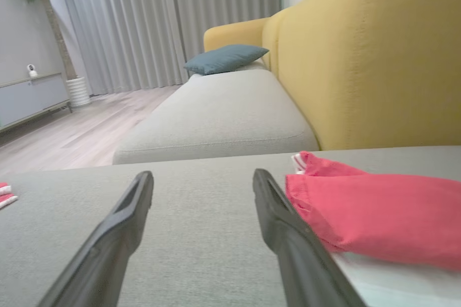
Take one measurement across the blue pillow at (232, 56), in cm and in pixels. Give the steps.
Real size: about 51.8 cm
Opposite edges: (190, 70), (262, 47)
Size in the image = sqrt((262 - 190)^2 + (70 - 47)^2) = 76 px
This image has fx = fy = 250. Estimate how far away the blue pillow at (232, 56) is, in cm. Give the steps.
Depth = focal length * real size / size in the image = 250 * 51.8 / 76 = 170.4 cm
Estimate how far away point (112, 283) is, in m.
0.069
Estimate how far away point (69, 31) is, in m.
3.509
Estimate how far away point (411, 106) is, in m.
0.453
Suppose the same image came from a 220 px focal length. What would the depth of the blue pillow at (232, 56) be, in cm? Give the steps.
Depth = focal length * real size / size in the image = 220 * 51.8 / 76 = 149.9 cm
